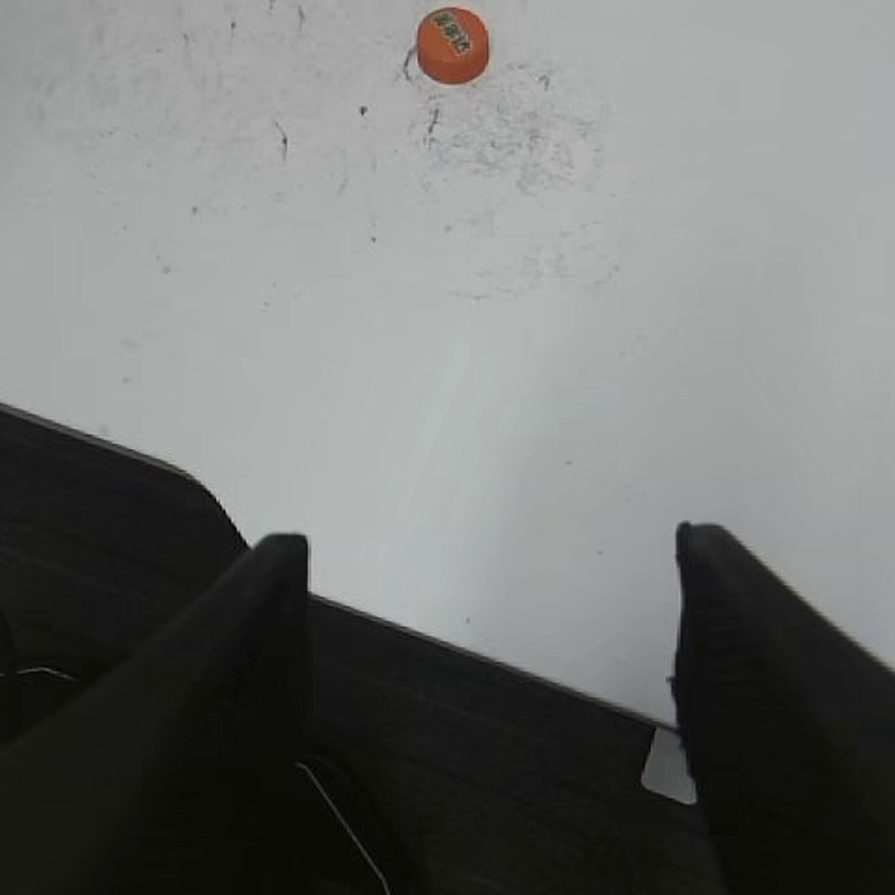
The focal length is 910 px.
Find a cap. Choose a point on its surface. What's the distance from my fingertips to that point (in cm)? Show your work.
Where the fingertips would meet: at (494, 605), depth ~ 12.1 cm
Cap: at (454, 41), depth ~ 36.7 cm
Ahead = object depth - fingertip depth = 36.7 - 12.1 = 24.6 cm
Right of the fingertips ~ -1.9 cm
Down from the fingertips ~ -17.4 cm
Total distance = sqrt(ahead**2 + right**2 + down**2) = sqrt(24.6**2 + (-1.9)**2 + (-17.4)**2) = 30.2 cm
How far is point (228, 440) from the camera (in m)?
0.319
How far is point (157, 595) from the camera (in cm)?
102.2
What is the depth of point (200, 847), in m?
0.078
